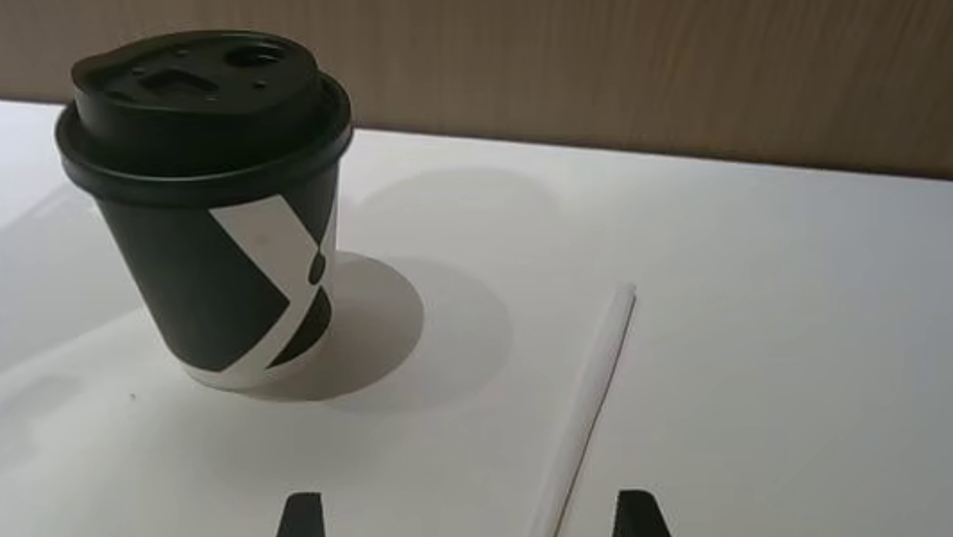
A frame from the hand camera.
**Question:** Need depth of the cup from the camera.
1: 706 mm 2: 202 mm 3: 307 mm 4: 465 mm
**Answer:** 2

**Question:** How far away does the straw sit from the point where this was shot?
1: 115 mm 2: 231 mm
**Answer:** 2

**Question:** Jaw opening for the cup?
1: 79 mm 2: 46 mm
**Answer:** 1

